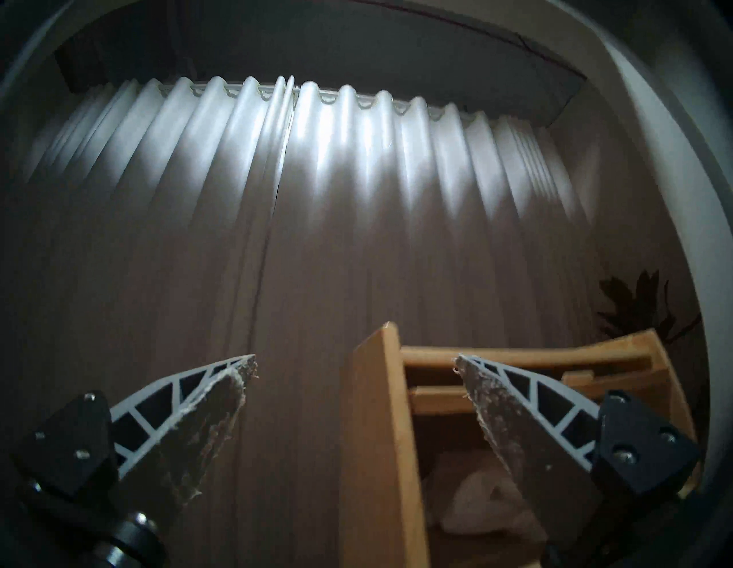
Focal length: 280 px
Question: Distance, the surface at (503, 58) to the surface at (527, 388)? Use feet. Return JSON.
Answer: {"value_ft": 9.0}

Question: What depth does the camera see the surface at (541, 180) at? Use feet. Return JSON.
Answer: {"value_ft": 5.4}

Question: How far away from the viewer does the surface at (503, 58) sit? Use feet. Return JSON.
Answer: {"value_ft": 6.1}

